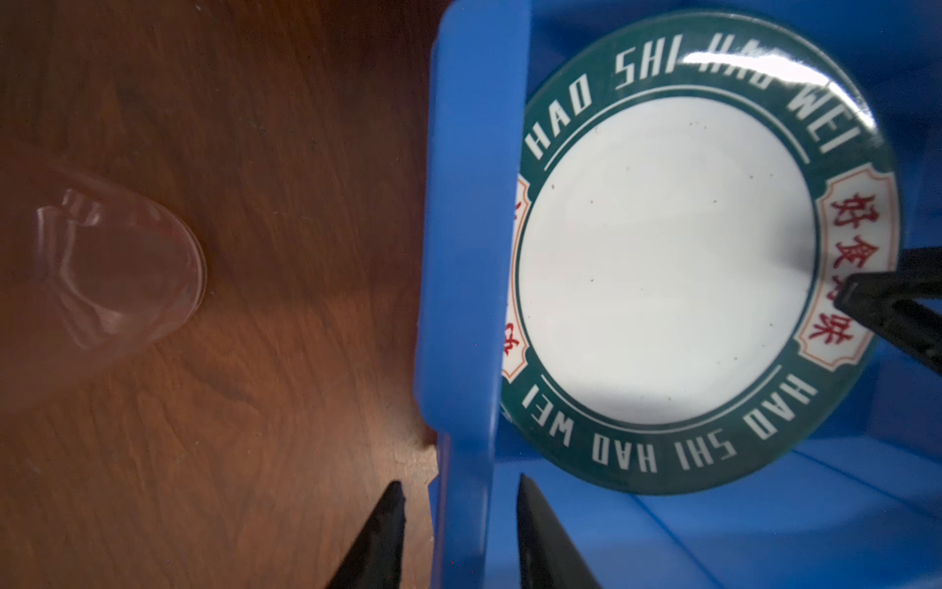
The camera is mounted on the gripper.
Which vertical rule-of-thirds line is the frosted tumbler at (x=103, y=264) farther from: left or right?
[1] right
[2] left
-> 1
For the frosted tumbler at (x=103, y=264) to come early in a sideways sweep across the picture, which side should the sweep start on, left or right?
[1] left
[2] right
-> 1
